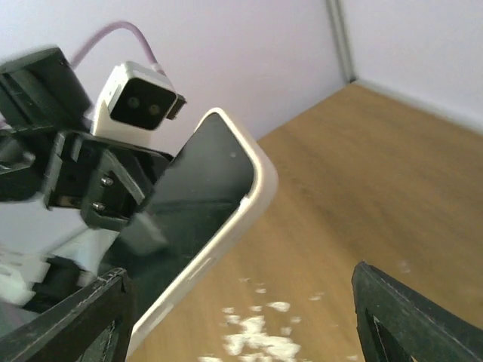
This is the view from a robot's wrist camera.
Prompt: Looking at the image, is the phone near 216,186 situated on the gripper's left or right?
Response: Left

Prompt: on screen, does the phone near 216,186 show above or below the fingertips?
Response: Above

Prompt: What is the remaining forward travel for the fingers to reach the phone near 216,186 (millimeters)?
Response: 55 millimeters

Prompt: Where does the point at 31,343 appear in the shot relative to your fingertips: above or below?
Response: Below

